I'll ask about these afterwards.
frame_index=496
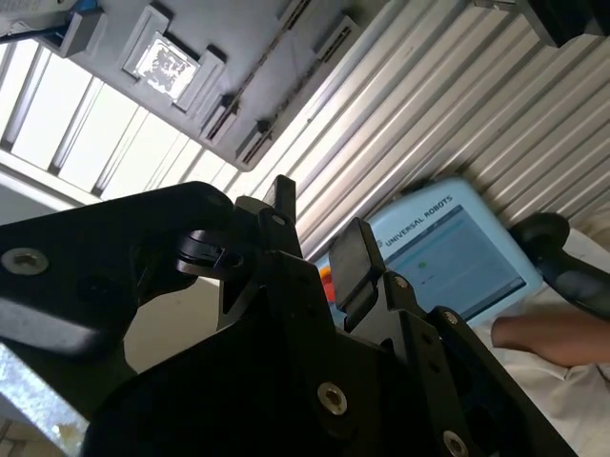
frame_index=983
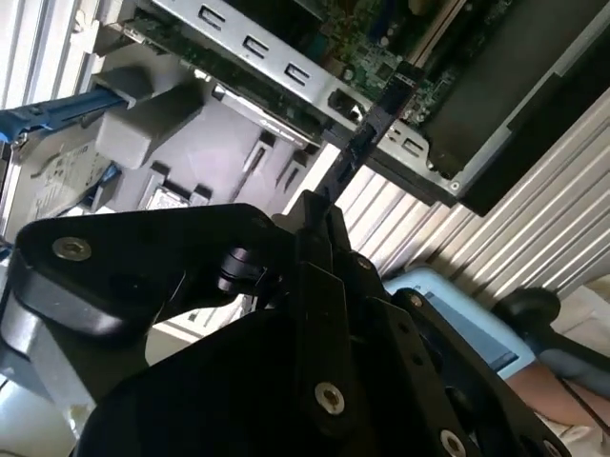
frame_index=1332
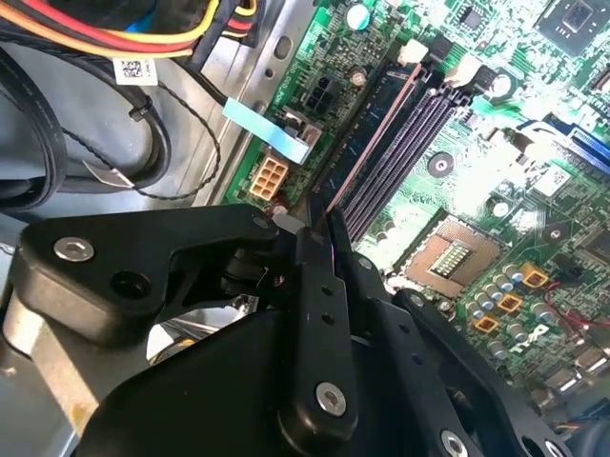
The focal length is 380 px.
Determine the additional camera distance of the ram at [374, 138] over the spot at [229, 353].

Roughly 2.6 in.

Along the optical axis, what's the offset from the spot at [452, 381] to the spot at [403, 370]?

Roughly -0.8 in.

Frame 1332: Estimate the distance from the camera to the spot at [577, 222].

Roughly 7.3 in.

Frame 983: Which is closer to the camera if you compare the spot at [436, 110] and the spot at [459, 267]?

The spot at [436, 110].

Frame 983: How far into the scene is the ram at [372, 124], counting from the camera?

Roughly 5.7 in.

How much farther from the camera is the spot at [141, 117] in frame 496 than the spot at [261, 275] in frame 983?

8.5 in.

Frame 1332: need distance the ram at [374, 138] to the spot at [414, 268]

Roughly 3.4 in.

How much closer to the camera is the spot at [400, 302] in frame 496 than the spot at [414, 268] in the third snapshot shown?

3.5 in.

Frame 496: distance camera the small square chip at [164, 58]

Roughly 11.2 in.

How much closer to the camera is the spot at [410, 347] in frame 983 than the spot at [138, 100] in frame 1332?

2.8 in.

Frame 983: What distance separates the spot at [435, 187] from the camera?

Roughly 8.6 in.

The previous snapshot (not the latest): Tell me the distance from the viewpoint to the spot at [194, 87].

Roughly 13.2 in.

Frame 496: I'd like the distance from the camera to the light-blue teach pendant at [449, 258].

Roughly 16.2 in.

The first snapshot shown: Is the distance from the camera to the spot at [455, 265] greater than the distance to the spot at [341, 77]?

Yes.

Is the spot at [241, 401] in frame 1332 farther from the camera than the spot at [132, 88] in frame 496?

No.

